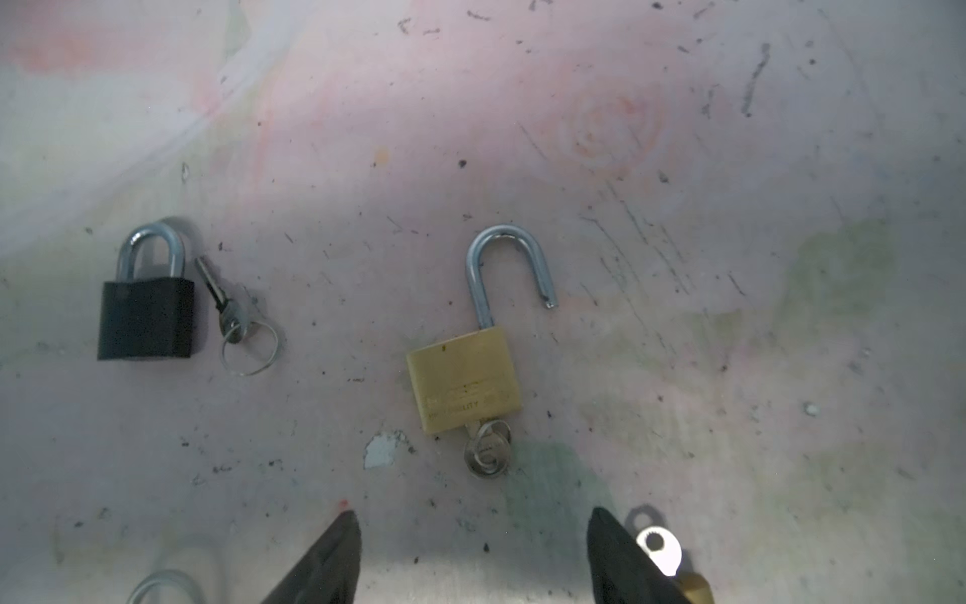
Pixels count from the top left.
Question: fingertips—the open-shackled brass padlock at x=466, y=384 distance?
A: 1.0 inches B: 1.5 inches
Answer: B

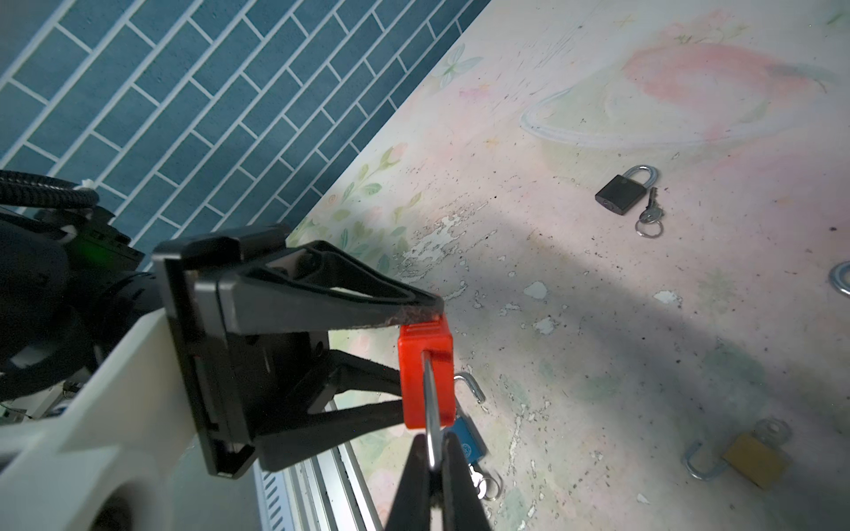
Question: fingertips—the key at x=651, y=213 distance?
A: 6.3 inches B: 35.5 inches C: 19.9 inches D: 11.2 inches
Answer: D

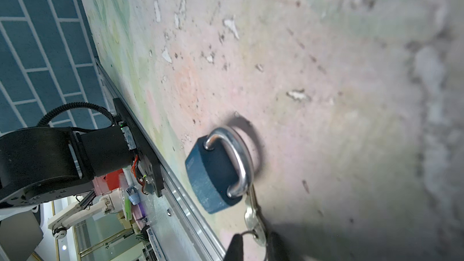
Question: fingertips—the key at x=253, y=214 distance? I need it in inches.
Answer: 0.5 inches.

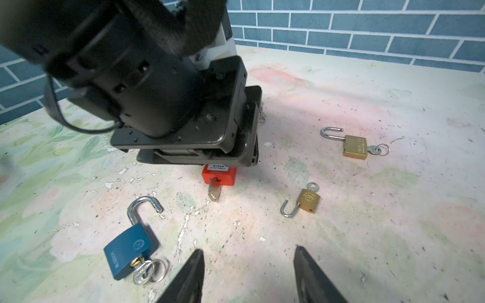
Question: fingertips—the key at x=214, y=193 distance?
A: 2.3 inches B: 4.9 inches
Answer: B

